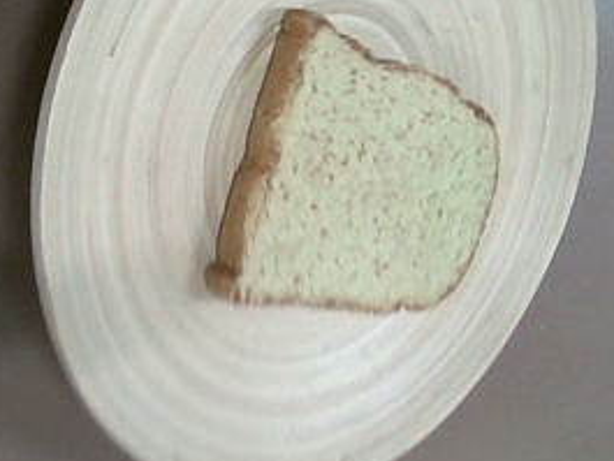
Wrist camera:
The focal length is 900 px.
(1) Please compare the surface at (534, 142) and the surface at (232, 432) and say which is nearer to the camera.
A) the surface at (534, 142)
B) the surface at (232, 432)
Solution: B
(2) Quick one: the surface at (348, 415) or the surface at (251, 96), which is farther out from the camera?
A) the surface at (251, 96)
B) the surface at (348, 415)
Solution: B
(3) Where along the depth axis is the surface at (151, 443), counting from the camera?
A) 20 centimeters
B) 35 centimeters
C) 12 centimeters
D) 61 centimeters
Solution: B
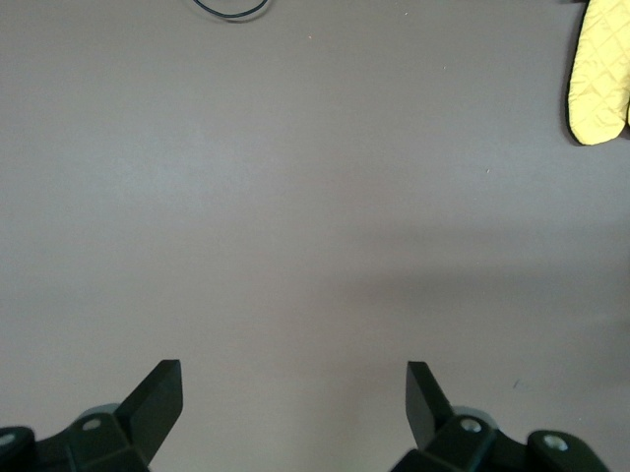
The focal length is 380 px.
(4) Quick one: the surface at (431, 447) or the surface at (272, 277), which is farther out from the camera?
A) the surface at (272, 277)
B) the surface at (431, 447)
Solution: A
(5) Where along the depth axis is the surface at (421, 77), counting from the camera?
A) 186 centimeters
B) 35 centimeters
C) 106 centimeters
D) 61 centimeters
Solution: D
